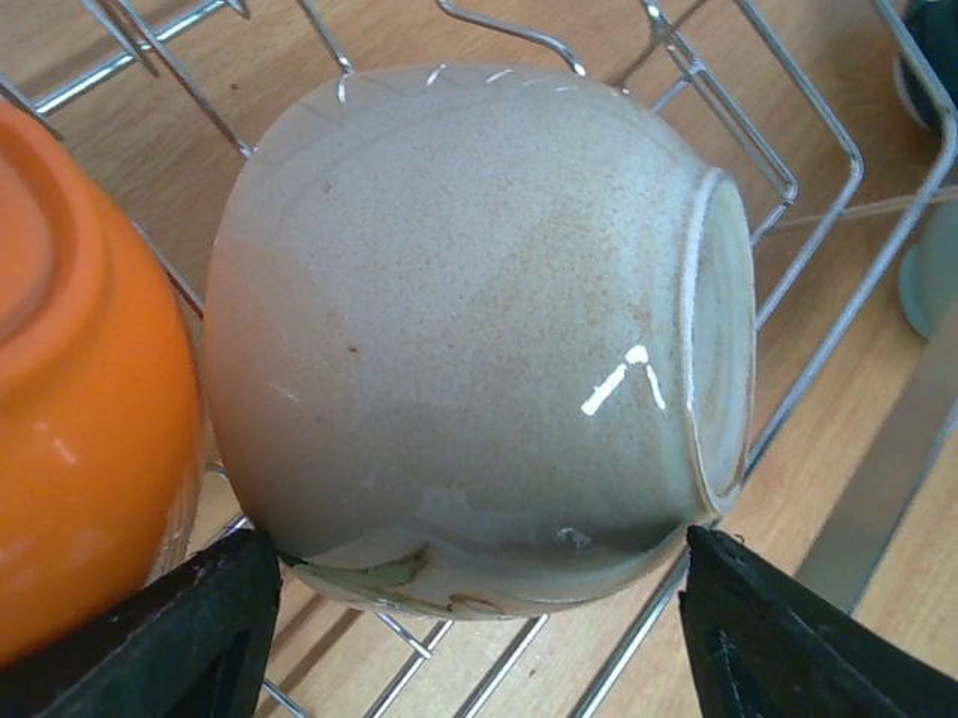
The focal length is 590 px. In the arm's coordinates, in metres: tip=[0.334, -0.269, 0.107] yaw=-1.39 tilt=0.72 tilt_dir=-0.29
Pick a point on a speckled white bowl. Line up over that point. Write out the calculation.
Speckled white bowl: pixel (481, 350)
Going straight down, the gripper lands at: (478, 561)
Offset right in the picture ≈ -0.006 m
Offset up in the picture ≈ 0.032 m
Picture right, in the arm's axes = (cos(yaw), sin(yaw)) = (cos(-1.39), sin(-1.39)) = (0.180, -0.984)
Picture up, in the arm's axes = (-sin(yaw), cos(yaw)) = (0.984, 0.180)
Move = offset right × picture right + offset up × picture up = -0.006 × (0.180, -0.984) + 0.032 × (0.984, 0.180) = (0.030, 0.012) m
Goal = tip + move = (0.334, -0.269) + (0.030, 0.012) = (0.364, -0.257) m
Length of the move = √(0.030² + 0.012²) = 0.032 m
Already lined up (within 0.02 m)? 0.032 ≥ 0.02, so no
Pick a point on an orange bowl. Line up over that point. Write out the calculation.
Orange bowl: pixel (101, 415)
Going straight down, the gripper lands at: (478, 561)
Offset right in the picture ≈ -0.053 m
Offset up in the picture ≈ 0.022 m
Picture right, in the arm's axes = (cos(yaw), sin(yaw)) = (cos(-1.39), sin(-1.39)) = (0.180, -0.984)
Picture up, in the arm's axes = (-sin(yaw), cos(yaw)) = (0.984, 0.180)
Move = offset right × picture right + offset up × picture up = -0.053 × (0.180, -0.984) + 0.022 × (0.984, 0.180) = (0.012, 0.056) m
Goal = tip + move = (0.334, -0.269) + (0.012, 0.056) = (0.346, -0.213) m
Length of the move = √(0.012² + 0.056²) = 0.057 m
Already lined up (within 0.02 m)? 0.057 ≥ 0.02, so no
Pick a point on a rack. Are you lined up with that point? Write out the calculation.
Rack: pixel (144, 44)
Going straight down, the gripper lands at: (478, 561)
Offset right in the picture ≈ -0.076 m
Offset up in the picture ≈ 0.143 m
Picture right, in the arm's axes = (cos(yaw), sin(yaw)) = (cos(-1.39), sin(-1.39)) = (0.180, -0.984)
Picture up, in the arm's axes = (-sin(yaw), cos(yaw)) = (0.984, 0.180)
Move = offset right × picture right + offset up × picture up = -0.076 × (0.180, -0.984) + 0.143 × (0.984, 0.180) = (0.127, 0.101) m
Goal = tip + move = (0.334, -0.269) + (0.127, 0.101) = (0.461, -0.168) m
Length of the move = √(0.127² + 0.101²) = 0.162 m
Lined up (within 0.02 m)? 0.162 ≥ 0.02, so no
